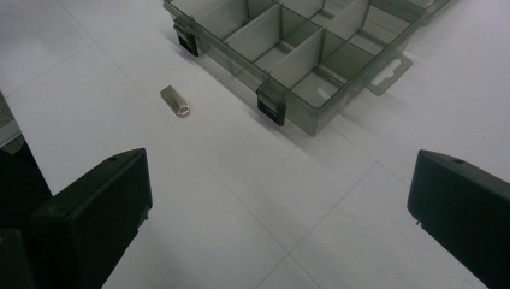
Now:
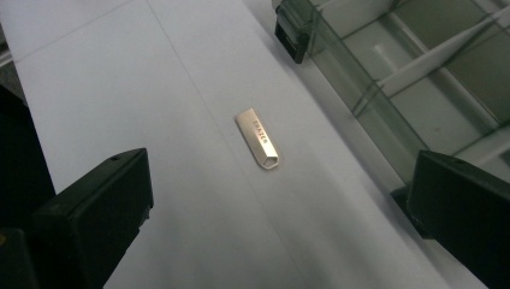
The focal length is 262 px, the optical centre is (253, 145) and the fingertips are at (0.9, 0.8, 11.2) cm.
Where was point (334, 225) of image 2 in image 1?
[228, 135]
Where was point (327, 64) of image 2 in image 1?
[214, 53]
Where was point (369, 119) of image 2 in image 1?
[243, 75]
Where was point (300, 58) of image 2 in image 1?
[195, 51]
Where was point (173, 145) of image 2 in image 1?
[121, 118]
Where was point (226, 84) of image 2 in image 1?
[153, 77]
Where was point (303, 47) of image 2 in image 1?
[193, 43]
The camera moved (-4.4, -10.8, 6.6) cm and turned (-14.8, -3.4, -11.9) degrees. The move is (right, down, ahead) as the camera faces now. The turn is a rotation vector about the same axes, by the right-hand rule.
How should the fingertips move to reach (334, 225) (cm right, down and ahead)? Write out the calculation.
Same point in image 1: (228, 135)
Lens distortion: small
Without the rotation = (228, 135) rotated by (14.8, 3.4, 11.9) degrees = (253, 62)
Shift in y = 62 − 225 = -163 px
Pixels from centre = 62 − 145 = -83 px
Depth = (focal length × move down − pixels from centre × move ahead) ÷ shift = (262 × (-10.8) − (-83) × 6.6) ÷ (-163) = (-2829.6 − (-547.8)) ÷ (-163) = -2281.8 ÷ (-163) = 14.0 cm
Right of the camera = (x − centre x) × depth ÷ focal length = (334 − 253) × 14.0 ÷ 262 = 4.3 cm
Down from the camera = (y − centre y) × depth ÷ focal length = (225 − 145) × 14.0 ÷ 262 = 4.3 cm
Offset = (right, down, depth) − fingertips = (4.3, 4.3, 14.0) − (0.9, 0.8, 11.2) = (3.4, 3.5, 2.8) cm
Would the fingertips close on that exact spot? no
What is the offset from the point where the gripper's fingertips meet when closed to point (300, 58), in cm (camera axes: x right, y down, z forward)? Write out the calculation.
Same point in image 1: (195, 51)
Lens distortion: small
Without the rotation = (195, 51) rotated by (14.8, 3.4, 11.9) degrees = (235, -44)
Shift in y = -44 − 58 = -102 px
Pixels from centre = -44 − 145 = -189 px
Depth = (focal length × move down − pixels from centre × move ahead) ÷ shift = (262 × (-10.8) − (-189) × 6.6) ÷ (-102) = (-2829.6 − (-1247.4)) ÷ (-102) = -1582.2 ÷ (-102) = 15.5 cm
Right of the camera = (x − centre x) × depth ÷ focal length = (300 − 253) × 15.5 ÷ 262 = 2.8 cm
Down from the camera = (y − centre y) × depth ÷ focal length = (58 − 145) × 15.5 ÷ 262 = -5.1 cm
Offset = (right, down, depth) − fingertips = (2.8, -5.1, 15.5) − (0.9, 0.8, 11.2) = (1.9, -5.9, 4.3) cm
Would the fingertips close on that exact spot? no
